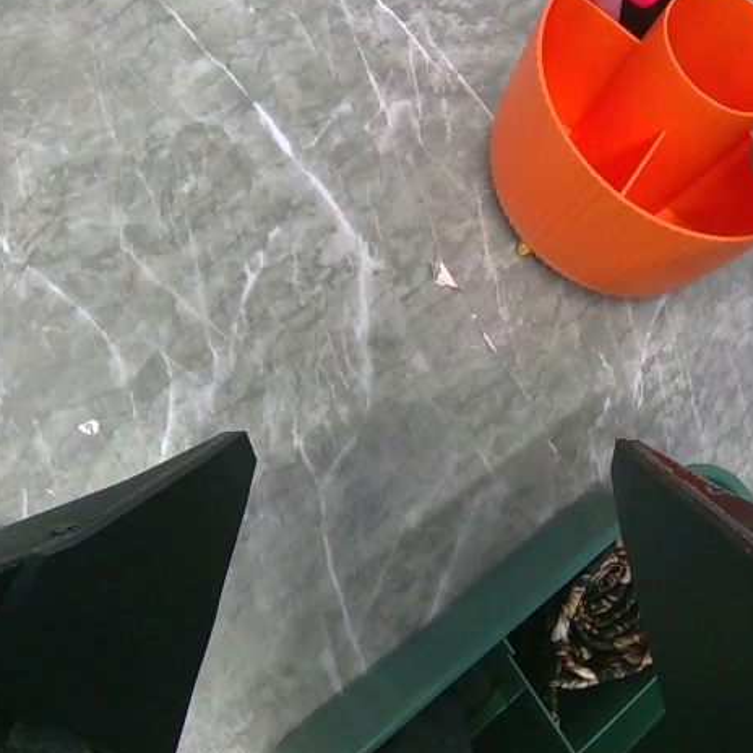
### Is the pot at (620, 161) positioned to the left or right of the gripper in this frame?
Should be right.

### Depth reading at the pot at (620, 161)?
The pot at (620, 161) sits about 0.295 m away.

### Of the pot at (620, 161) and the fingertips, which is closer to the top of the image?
The pot at (620, 161) is nearer the top of the image than the fingertips.

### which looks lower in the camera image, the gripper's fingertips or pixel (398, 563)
Pixel (398, 563) is lower in the camera image.

